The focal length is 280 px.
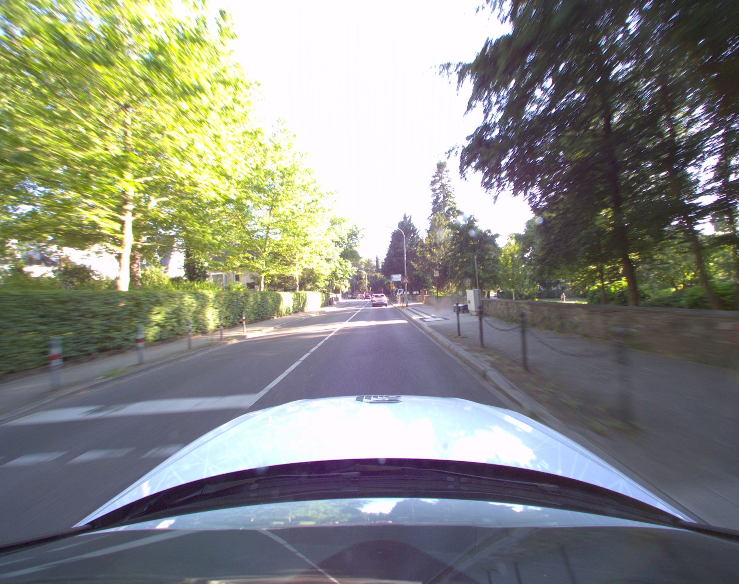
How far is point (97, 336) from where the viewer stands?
7.39 metres

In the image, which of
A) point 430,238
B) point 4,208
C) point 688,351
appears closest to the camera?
point 688,351

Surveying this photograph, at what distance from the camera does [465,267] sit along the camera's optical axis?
22481 millimetres

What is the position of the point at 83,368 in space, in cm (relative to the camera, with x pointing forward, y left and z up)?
(682, 720, -191)

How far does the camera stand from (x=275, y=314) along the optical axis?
20257 mm

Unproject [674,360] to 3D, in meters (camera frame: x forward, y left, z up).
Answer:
(4.62, -5.01, -1.16)

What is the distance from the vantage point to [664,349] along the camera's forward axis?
5.00m

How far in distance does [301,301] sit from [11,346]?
69.1 ft

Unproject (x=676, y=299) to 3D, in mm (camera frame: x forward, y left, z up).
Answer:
(15582, -16997, -495)

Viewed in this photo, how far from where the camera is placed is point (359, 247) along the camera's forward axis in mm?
49044

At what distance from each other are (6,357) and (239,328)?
351 inches

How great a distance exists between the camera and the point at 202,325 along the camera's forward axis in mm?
11867

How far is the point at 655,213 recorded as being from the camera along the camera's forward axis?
5.94 metres

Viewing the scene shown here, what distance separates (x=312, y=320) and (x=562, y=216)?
1496 cm

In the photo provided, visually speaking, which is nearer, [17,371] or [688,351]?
[688,351]

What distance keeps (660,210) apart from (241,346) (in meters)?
12.1

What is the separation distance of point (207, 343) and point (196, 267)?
29846 mm

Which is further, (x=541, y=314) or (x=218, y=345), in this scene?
(x=218, y=345)

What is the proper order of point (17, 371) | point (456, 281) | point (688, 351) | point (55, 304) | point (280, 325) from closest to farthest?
point (688, 351)
point (17, 371)
point (55, 304)
point (280, 325)
point (456, 281)

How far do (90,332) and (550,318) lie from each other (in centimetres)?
1290

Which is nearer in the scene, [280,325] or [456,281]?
[280,325]

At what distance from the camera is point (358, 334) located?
10.9 meters

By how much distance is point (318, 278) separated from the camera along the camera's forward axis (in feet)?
126
